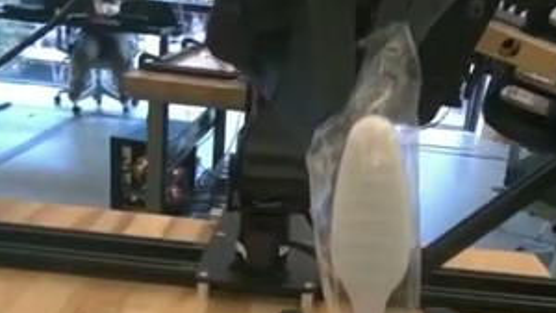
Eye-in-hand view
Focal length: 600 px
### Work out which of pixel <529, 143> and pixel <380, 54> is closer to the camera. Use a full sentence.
Comparing how far pixel <529, 143> and pixel <380, 54> are from the camera, the nearer is pixel <380, 54>.

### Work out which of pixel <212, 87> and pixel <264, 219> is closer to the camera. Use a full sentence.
Comparing how far pixel <212, 87> and pixel <264, 219> are from the camera, the nearer is pixel <264, 219>.

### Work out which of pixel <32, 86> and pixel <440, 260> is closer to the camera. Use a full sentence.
Comparing how far pixel <32, 86> and pixel <440, 260> are from the camera, the nearer is pixel <440, 260>.

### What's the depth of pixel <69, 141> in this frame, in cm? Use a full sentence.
The camera depth at pixel <69, 141> is 388.8 cm.

